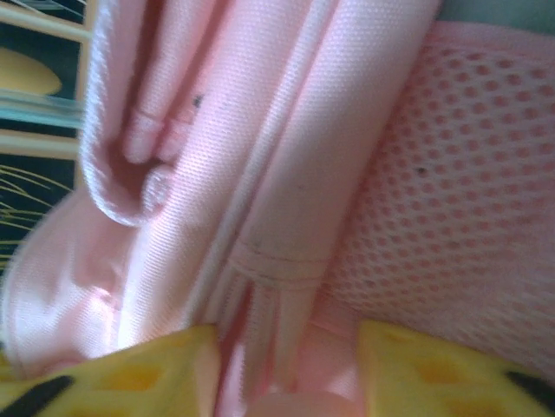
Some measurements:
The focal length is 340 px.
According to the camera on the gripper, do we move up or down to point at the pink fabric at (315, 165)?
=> Up
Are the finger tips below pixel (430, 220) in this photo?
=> Yes
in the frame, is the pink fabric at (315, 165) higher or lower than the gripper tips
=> Higher
